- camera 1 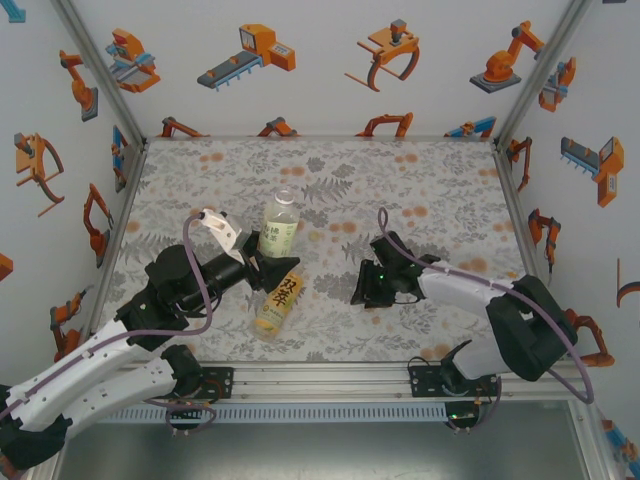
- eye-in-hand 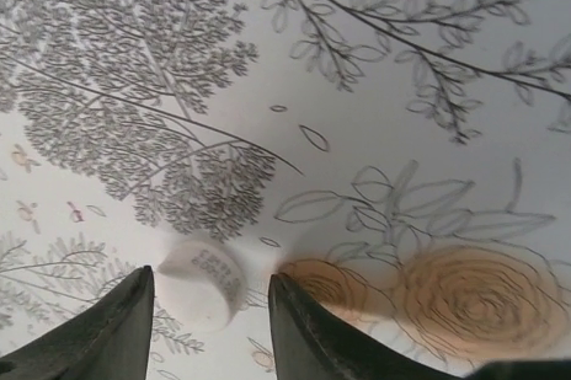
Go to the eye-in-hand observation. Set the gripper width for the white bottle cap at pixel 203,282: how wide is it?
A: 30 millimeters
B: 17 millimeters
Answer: A
